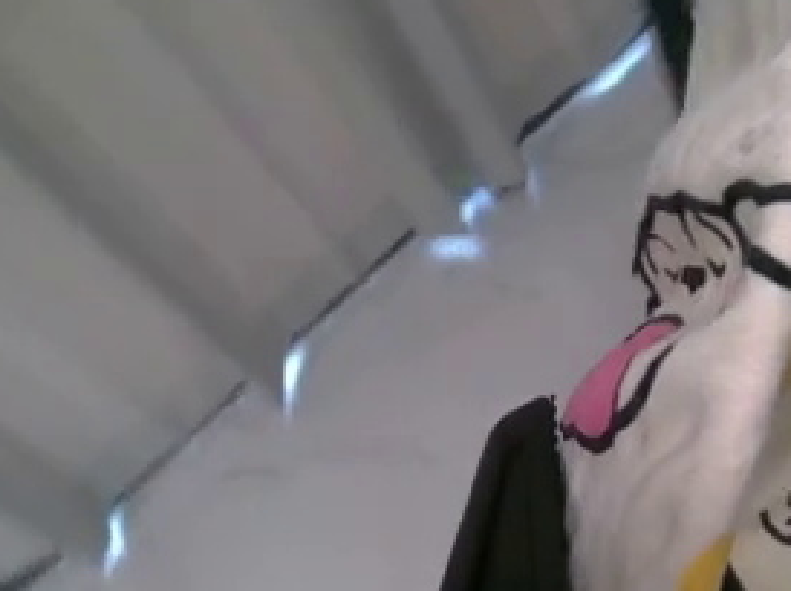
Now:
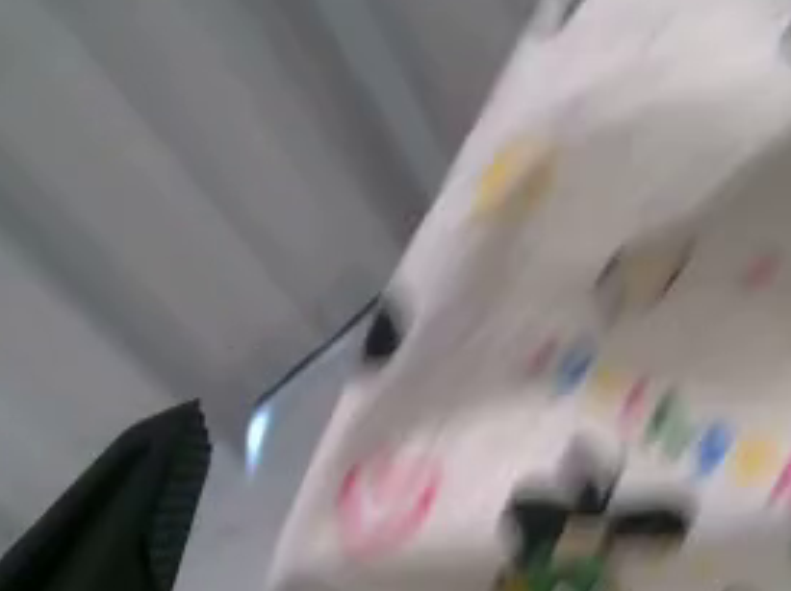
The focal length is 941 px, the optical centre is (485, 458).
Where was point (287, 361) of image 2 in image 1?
[321, 297]
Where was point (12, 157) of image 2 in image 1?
[38, 94]
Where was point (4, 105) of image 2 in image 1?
[27, 40]
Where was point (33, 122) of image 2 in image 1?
[57, 57]
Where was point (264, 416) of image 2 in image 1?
[298, 355]
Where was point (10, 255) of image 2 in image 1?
[40, 196]
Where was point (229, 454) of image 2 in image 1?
[263, 391]
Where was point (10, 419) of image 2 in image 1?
[47, 362]
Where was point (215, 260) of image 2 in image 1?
[246, 197]
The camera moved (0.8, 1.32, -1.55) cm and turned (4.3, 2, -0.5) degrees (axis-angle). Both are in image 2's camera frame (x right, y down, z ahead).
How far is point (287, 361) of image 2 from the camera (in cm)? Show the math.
Match in image 1: (321, 297)
Lens distortion: small
Without the rotation = (321, 297) rotated by (-4.3, -2, 0.5) degrees = (290, 367)
Parallax in y = 367 - 361 = 6 px, too small to triangulate
Estimated depth ≈ 165.0 cm
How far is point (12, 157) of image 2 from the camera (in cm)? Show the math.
Match in image 1: (38, 94)
Lens distortion: small
Without the rotation = (38, 94) rotated by (-4.3, -2, 0.5) degrees = (12, 164)
Parallax in y = 164 - 157 = 7 px, too small to triangulate
Estimated depth ≈ 121.0 cm
